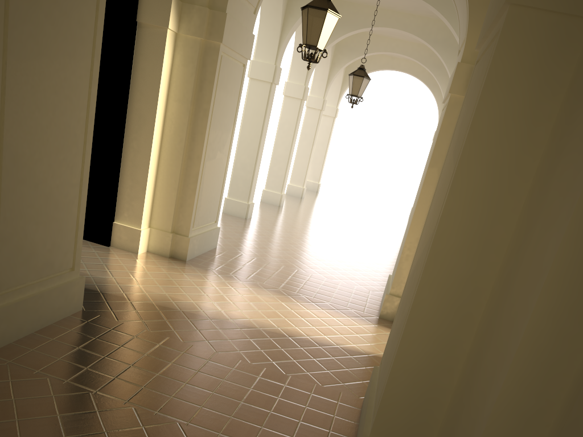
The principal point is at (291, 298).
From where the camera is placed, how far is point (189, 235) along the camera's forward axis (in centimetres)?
878

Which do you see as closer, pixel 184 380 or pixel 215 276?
pixel 184 380

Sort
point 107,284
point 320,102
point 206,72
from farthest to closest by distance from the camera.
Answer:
point 320,102 → point 206,72 → point 107,284

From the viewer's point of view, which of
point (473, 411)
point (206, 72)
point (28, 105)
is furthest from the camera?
point (206, 72)

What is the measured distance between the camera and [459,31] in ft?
26.7

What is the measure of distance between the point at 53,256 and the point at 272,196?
41.4 ft

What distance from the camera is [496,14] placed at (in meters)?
3.29

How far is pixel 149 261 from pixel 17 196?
3835 millimetres

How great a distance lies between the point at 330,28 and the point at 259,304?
12.5 ft

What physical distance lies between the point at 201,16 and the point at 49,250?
465cm

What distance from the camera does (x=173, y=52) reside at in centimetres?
786

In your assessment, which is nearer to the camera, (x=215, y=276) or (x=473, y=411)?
(x=473, y=411)

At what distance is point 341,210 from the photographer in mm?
20124

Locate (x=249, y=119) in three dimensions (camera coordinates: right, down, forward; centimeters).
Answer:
(-112, -469, 1311)

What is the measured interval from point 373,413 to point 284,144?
14085mm

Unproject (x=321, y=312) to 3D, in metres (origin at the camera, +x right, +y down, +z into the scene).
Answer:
(0.48, 0.22, 7.93)

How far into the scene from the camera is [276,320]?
7135 mm

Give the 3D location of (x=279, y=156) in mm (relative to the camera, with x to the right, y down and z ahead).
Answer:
(-397, -4831, 16977)

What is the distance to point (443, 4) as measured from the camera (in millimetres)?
11486

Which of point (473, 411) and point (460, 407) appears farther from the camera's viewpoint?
point (460, 407)

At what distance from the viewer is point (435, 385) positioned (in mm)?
3770

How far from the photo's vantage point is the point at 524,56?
308cm

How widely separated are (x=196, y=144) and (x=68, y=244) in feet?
11.6
